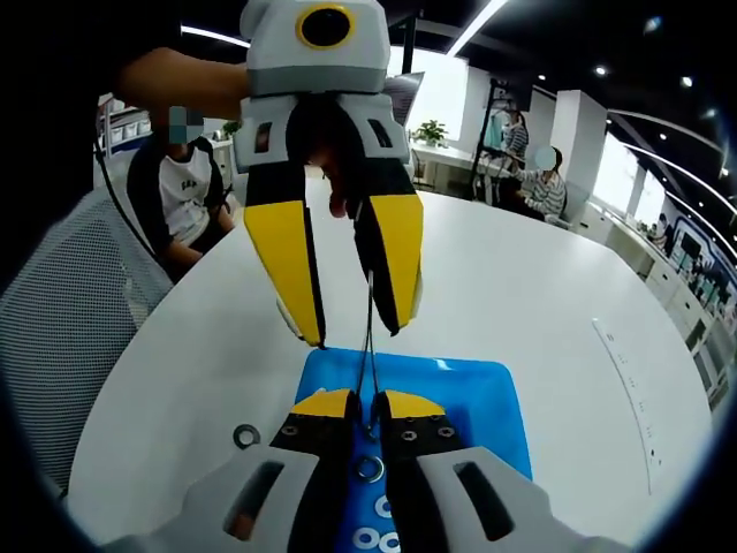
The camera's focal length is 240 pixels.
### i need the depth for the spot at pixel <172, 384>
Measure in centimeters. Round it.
about 14cm

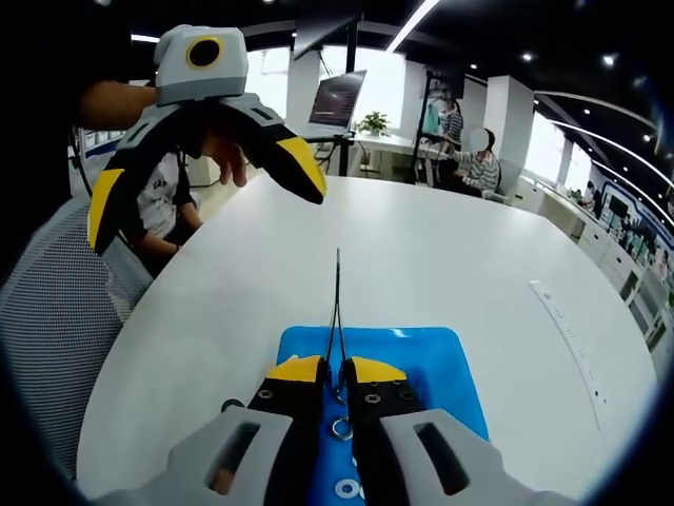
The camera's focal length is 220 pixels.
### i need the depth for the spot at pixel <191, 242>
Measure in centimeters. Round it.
about 30cm

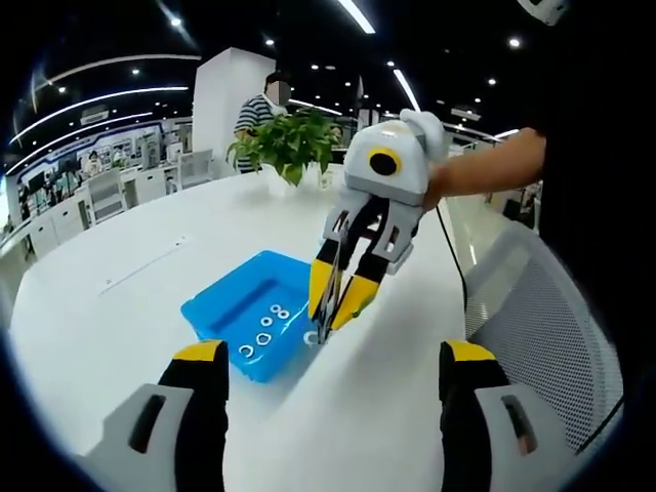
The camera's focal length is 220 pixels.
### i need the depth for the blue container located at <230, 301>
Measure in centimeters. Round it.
about 27cm

